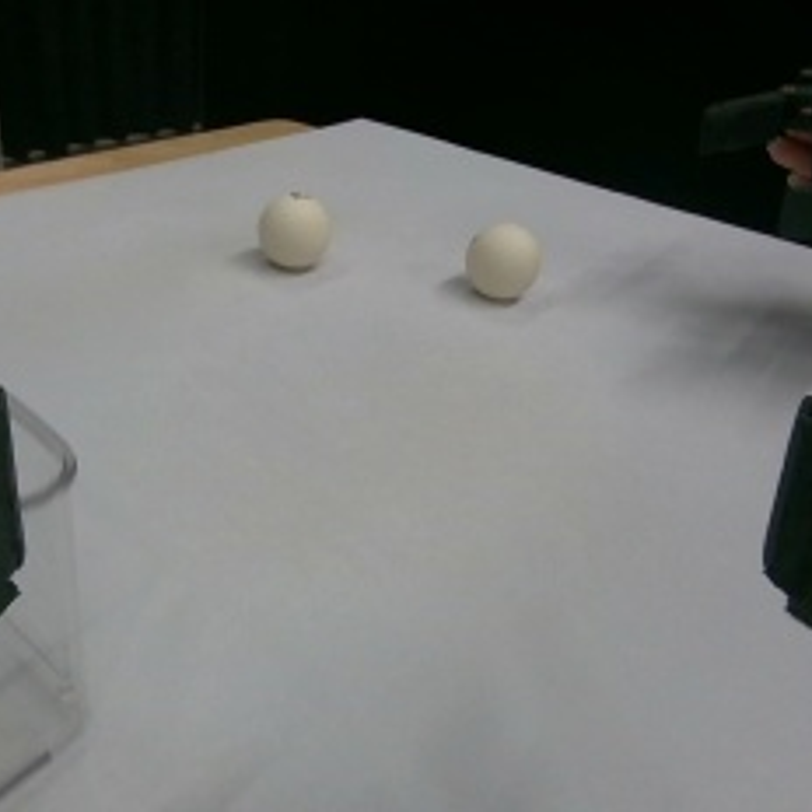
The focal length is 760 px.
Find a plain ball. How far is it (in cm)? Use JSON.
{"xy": [502, 264], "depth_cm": 39.7}
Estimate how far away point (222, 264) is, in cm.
42.3
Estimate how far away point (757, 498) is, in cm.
29.3
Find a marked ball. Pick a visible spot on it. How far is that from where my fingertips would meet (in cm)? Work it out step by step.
Where the fingertips would meet: pixel (386, 442), depth ≈ 11.4 cm
Marked ball: pixel (292, 232), depth ≈ 40.3 cm
Ahead = object depth − fingertip depth = 40.3 − 11.4 = 28.9 cm
Right of the fingertips ≈ -2.6 cm
Down from the fingertips ≈ -9.2 cm
Straight-line distance = √(ahead² + right² + down²) = √(28.9² + (-2.6)² + (-9.2)²) = 30.4 cm
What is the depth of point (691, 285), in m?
0.463
